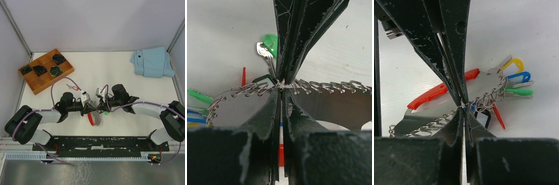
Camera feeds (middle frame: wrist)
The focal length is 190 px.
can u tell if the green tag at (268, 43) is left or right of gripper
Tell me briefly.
Left, no doubt.
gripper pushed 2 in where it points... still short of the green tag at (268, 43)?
Yes
